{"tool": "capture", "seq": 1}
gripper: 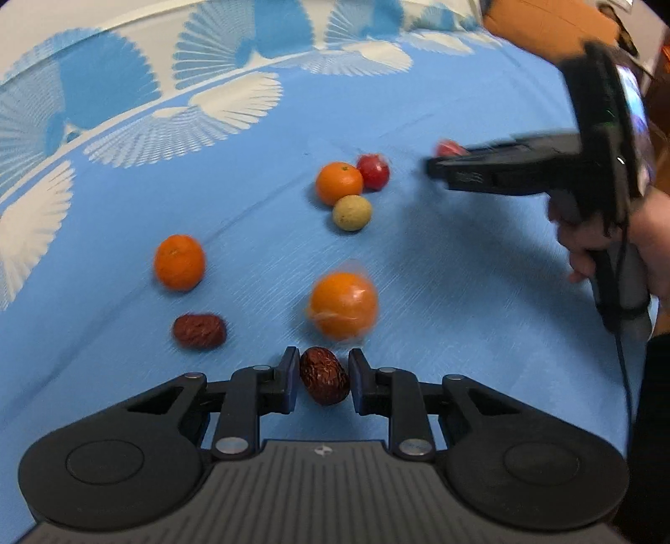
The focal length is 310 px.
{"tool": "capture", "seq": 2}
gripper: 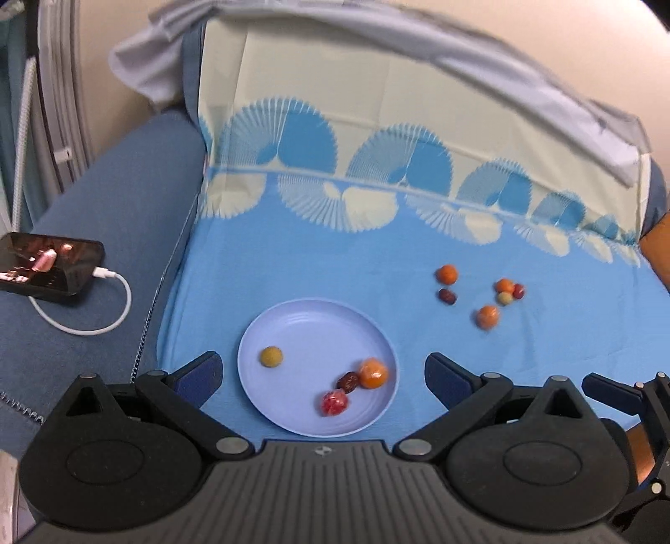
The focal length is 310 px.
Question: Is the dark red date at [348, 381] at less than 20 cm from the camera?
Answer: No

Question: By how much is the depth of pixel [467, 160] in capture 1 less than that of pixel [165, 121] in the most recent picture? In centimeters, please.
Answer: 36.9 cm

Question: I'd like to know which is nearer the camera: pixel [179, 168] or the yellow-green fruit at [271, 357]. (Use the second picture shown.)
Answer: The yellow-green fruit at [271, 357]

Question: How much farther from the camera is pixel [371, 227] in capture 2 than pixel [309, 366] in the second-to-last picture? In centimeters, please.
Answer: 49.0 cm

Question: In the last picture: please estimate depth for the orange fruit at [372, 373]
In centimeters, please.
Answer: 36.1 cm

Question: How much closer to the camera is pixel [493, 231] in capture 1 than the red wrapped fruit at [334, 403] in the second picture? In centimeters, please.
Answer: 11.3 cm

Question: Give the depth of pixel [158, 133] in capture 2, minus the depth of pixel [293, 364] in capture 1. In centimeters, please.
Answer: 37.1 cm

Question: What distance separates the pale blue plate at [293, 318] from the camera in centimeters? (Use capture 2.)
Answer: 42.4 cm

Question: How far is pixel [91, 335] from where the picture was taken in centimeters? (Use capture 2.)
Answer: 22.1 cm

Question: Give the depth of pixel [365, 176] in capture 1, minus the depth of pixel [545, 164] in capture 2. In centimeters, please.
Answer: -46.4 cm

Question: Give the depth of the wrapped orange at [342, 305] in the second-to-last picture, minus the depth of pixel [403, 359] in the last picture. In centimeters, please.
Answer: -26.7 cm

